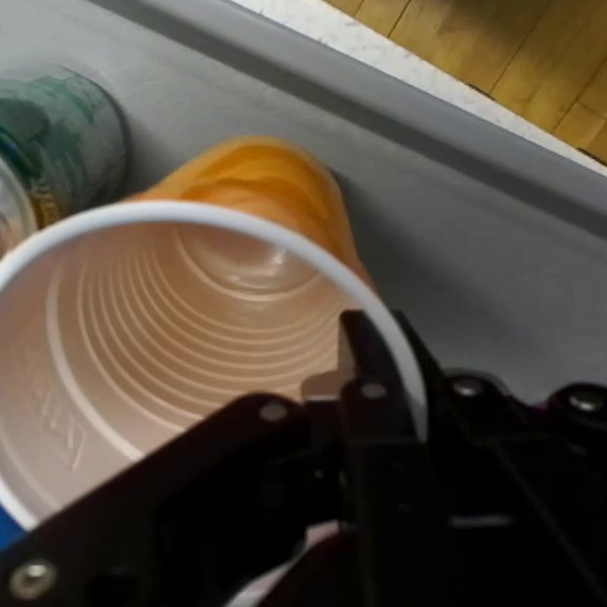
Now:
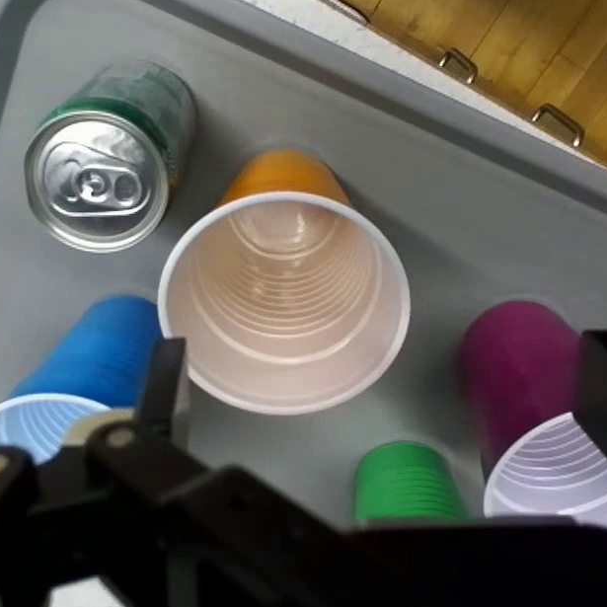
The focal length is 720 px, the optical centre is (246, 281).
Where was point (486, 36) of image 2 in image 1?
[498, 81]
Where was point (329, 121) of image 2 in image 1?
[310, 151]
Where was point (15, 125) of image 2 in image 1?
out of view
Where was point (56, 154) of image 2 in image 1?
out of view
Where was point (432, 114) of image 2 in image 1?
[454, 141]
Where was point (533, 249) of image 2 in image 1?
[591, 328]
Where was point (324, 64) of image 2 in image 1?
[301, 69]
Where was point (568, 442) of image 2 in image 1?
out of view
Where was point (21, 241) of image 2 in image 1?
out of view
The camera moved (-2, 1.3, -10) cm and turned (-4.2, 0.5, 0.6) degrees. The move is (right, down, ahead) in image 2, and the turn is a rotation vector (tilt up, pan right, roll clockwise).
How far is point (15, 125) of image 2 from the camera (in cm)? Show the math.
Match in image 1: out of view, so can't triangulate
Estimated depth ≈ 36.1 cm
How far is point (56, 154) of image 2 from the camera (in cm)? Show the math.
Match in image 1: out of view, so can't triangulate
Estimated depth ≈ 26.0 cm
